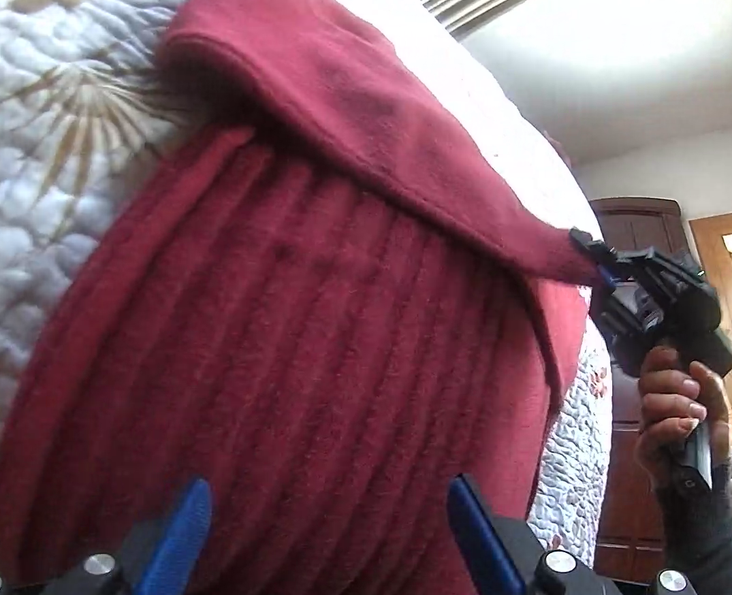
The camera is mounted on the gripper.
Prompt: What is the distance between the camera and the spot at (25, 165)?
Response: 5.7 inches.

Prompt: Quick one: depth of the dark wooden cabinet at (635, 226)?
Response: 58.3 inches.

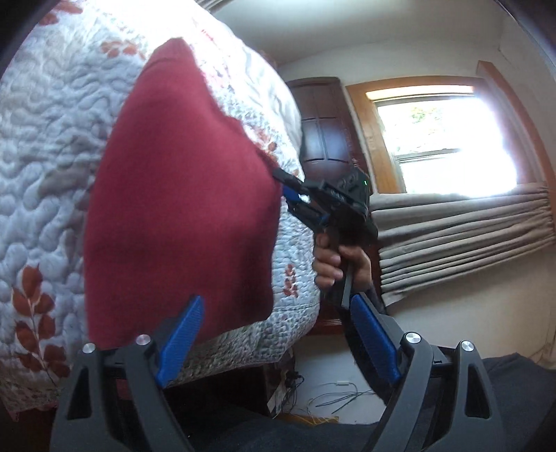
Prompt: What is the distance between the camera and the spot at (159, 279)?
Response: 5.4 inches.

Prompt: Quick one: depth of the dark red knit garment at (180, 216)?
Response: 6.0 inches.

